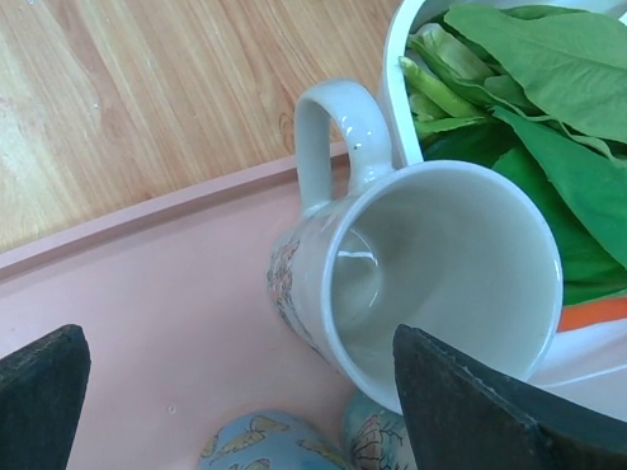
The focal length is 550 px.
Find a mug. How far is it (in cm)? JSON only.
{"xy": [424, 252], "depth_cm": 27.8}
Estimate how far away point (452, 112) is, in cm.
29.8
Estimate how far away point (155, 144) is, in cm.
32.7
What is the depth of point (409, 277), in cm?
29.8
